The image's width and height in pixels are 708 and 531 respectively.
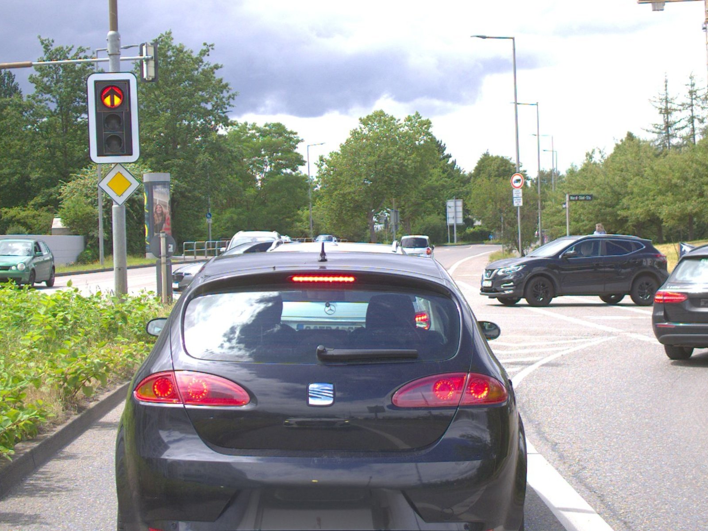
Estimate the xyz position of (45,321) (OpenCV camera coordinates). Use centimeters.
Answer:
(-322, 58, 1580)

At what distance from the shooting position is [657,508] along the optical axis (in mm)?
8901

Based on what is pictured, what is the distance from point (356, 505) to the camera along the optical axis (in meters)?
5.85

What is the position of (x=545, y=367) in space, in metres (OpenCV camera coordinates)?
(2.31, 1.22, 18.32)

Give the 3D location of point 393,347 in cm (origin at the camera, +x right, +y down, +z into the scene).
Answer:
(17, 35, 646)

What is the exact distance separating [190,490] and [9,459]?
7.80ft

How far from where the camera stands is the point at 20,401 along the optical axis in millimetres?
10642

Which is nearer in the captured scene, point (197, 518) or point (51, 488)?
point (197, 518)

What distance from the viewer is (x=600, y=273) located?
34.0 meters

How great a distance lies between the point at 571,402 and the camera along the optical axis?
14.4 metres

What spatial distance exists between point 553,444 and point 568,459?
0.85 metres

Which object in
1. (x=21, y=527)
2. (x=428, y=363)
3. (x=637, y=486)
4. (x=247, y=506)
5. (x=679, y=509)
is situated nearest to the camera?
(x=247, y=506)

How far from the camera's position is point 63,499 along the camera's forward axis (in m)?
8.78

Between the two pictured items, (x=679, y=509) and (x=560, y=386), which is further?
(x=560, y=386)

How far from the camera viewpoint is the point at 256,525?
18.6 feet

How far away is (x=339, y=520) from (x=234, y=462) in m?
0.47

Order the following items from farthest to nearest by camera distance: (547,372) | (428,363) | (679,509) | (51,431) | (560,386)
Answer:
(547,372), (560,386), (51,431), (679,509), (428,363)

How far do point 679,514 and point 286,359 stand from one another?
3.20 metres

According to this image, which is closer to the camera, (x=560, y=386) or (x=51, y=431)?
(x=51, y=431)

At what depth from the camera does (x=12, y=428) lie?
8.92 metres

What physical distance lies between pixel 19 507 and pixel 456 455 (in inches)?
140

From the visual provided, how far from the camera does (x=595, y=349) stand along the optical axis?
21.2 meters

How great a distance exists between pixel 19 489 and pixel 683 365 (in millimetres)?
11335
